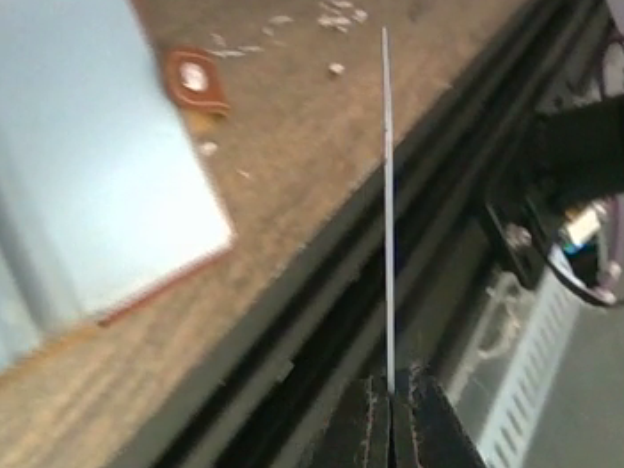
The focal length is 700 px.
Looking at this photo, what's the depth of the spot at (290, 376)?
Its depth is about 26.5 centimetres.
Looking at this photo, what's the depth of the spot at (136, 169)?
Its depth is about 20.8 centimetres.
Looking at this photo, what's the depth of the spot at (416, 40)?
Its depth is about 37.3 centimetres.
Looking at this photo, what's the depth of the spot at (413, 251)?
Its depth is about 33.2 centimetres.
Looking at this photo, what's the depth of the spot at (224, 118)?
Its depth is about 26.0 centimetres.
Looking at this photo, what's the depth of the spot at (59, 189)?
Its depth is about 19.4 centimetres.
